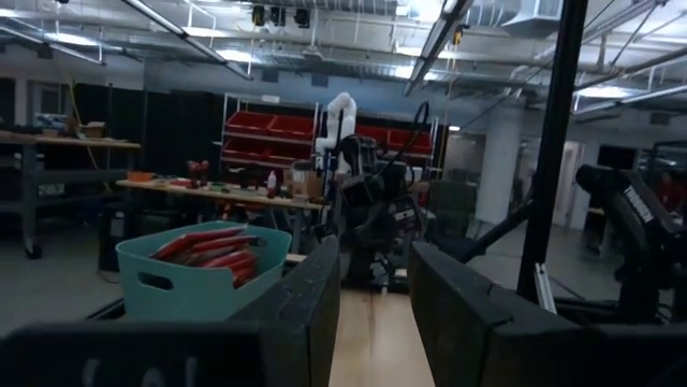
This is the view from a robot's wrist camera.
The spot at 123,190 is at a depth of 3.32 metres.
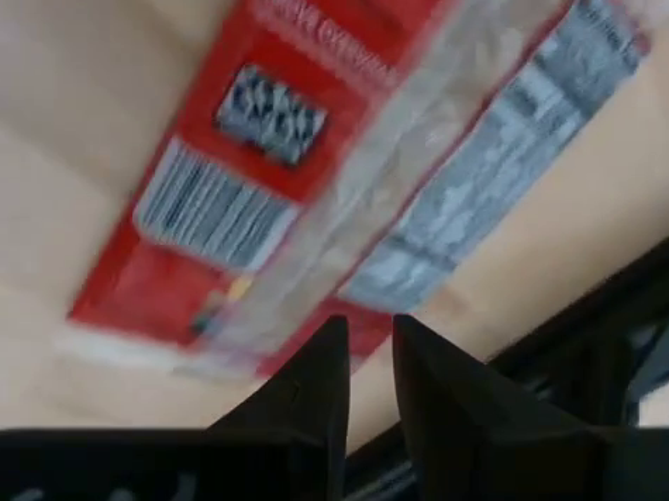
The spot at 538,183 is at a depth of 0.15 metres.
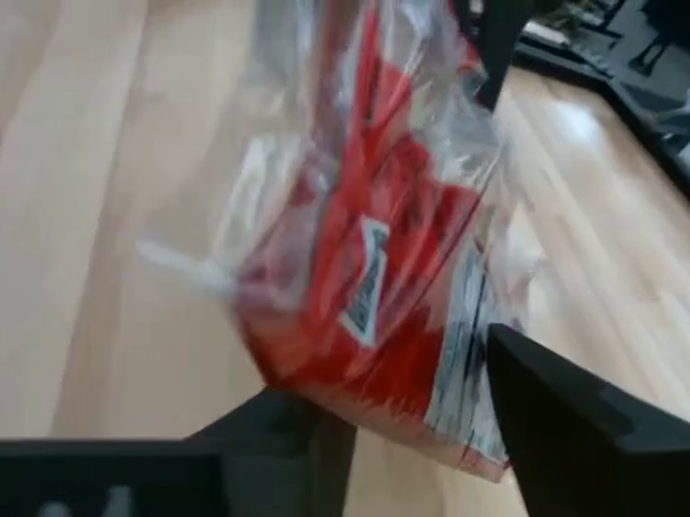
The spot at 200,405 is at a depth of 0.18 metres.
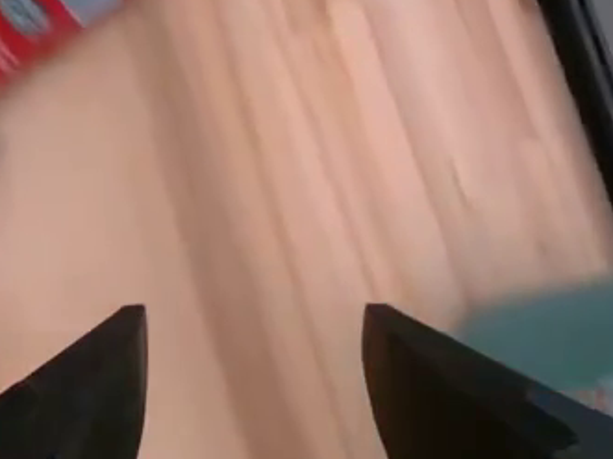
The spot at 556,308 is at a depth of 0.30 metres.
